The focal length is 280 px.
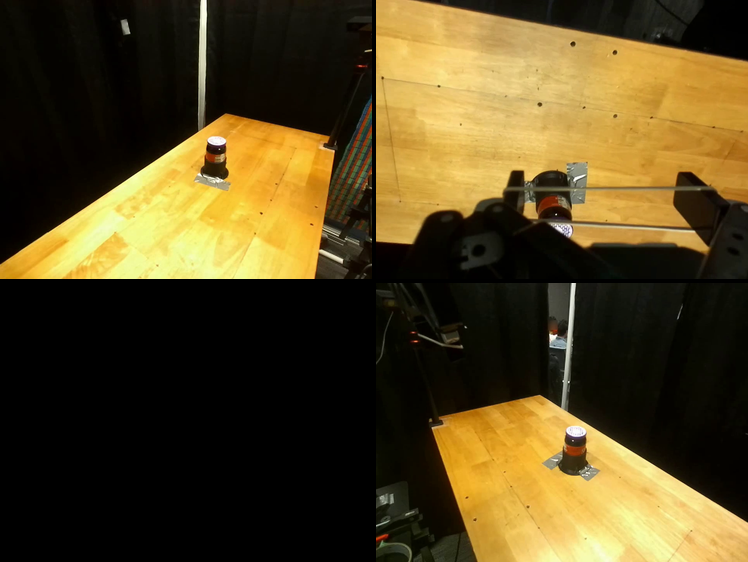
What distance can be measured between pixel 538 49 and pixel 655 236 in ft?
1.958

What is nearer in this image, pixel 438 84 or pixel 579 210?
pixel 438 84

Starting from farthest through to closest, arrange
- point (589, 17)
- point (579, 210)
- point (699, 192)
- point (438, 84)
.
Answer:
point (589, 17) > point (579, 210) > point (438, 84) > point (699, 192)

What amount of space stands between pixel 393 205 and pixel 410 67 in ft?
1.173

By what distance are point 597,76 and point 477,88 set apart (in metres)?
0.232

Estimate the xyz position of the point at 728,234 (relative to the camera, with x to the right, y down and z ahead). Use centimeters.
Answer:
(5.3, 3.1, 9.4)

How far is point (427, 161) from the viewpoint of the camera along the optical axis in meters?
0.617

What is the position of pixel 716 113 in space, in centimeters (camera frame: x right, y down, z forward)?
(32.1, -5.4, 61.1)

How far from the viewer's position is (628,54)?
0.534m

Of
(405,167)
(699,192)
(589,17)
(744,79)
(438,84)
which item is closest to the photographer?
(699,192)

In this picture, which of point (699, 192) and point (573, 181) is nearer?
point (699, 192)

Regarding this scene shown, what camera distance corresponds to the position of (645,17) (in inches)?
52.39

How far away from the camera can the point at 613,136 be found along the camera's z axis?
2.030ft

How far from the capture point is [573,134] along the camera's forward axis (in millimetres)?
611

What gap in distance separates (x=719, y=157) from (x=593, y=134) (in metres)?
0.302

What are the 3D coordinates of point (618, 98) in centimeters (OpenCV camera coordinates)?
(11.2, -8.1, 57.6)

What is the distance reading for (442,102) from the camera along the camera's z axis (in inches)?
21.66

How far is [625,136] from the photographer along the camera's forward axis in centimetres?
62.1

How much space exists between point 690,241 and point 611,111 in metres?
0.496

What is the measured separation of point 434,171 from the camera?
2.075 feet

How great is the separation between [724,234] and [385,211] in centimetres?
77.4

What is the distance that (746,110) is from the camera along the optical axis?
61.3 cm

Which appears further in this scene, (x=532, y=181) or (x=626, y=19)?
(x=626, y=19)
